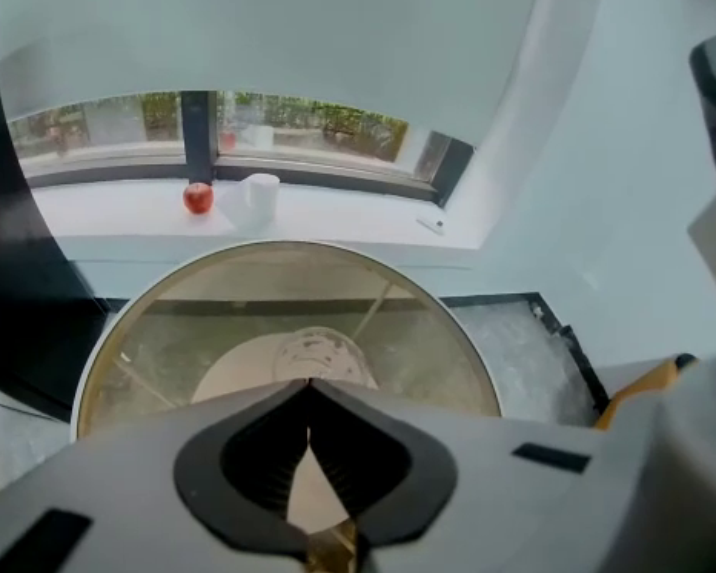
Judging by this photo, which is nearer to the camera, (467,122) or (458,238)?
(467,122)

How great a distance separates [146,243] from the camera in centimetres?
41.3

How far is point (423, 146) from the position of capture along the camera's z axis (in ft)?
2.900

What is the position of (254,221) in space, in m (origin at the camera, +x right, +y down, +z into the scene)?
(-0.255, -0.162, 0.524)

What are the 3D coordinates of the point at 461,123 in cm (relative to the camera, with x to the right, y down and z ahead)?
(34.7, -49.8, 62.6)

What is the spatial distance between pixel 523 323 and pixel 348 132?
1.375 m

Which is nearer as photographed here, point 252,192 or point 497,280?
point 252,192

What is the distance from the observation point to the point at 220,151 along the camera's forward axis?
0.613 metres

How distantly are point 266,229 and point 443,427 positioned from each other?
559mm

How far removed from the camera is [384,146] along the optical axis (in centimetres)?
84.8

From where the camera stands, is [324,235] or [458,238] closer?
[324,235]

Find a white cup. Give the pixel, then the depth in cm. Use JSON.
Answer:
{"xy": [260, 194], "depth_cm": 49.5}

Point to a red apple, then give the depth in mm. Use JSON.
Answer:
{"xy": [197, 197], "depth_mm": 456}

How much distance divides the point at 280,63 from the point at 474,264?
895mm

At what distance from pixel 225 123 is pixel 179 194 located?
0.291 metres

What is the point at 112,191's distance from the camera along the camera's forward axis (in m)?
0.431

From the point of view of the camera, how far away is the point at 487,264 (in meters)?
0.915

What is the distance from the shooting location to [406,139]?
2.759 ft

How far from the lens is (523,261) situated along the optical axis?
3.286ft
